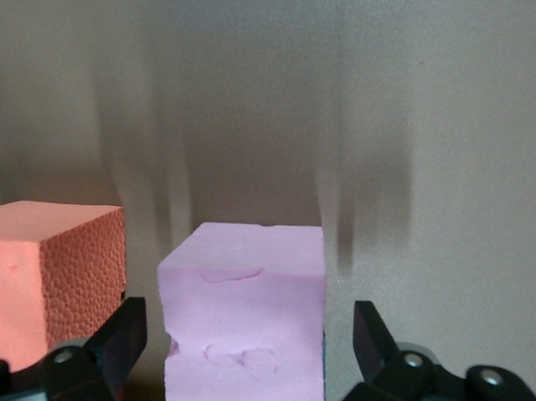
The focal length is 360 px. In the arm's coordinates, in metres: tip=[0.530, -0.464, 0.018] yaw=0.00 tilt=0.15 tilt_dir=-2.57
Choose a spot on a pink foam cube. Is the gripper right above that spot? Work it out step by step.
Pink foam cube: pixel (246, 320)
Where the gripper would land: (250, 319)
Error right in the picture ≈ 0.005 m
Error up in the picture ≈ 0.020 m
Picture right, in the arm's axes = (cos(yaw), sin(yaw)) = (cos(0.00), sin(0.00)) = (1.000, 0.000)
Picture up, in the arm's axes = (-sin(yaw), cos(yaw)) = (0.000, 1.000)
Move = error right × picture right + error up × picture up = 0.005 × (1.000, 0.000) + 0.020 × (0.000, 1.000) = (0.005, 0.020) m
New position = tip + move = (0.530, -0.464) + (0.005, 0.020) = (0.535, -0.444) m
Length of the move = √(0.005² + 0.020²) = 0.021 m
Lined up (within 0.02 m)? 0.021 ≥ 0.02, so no
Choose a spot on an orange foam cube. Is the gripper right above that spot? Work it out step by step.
Orange foam cube: pixel (49, 277)
Where the gripper would land: (250, 319)
Error right in the picture ≈ -0.076 m
Error up in the picture ≈ 0.030 m
Picture right, in the arm's axes = (cos(yaw), sin(yaw)) = (cos(0.00), sin(0.00)) = (1.000, 0.000)
Picture up, in the arm's axes = (-sin(yaw), cos(yaw)) = (0.000, 1.000)
Move = error right × picture right + error up × picture up = -0.076 × (1.000, 0.000) + 0.030 × (0.000, 1.000) = (-0.076, 0.030) m
New position = tip + move = (0.530, -0.464) + (-0.076, 0.030) = (0.454, -0.434) m
Length of the move = √((-0.076)² + 0.030²) = 0.082 m
Lined up (within 0.02 m)? 0.082 ≥ 0.02, so no
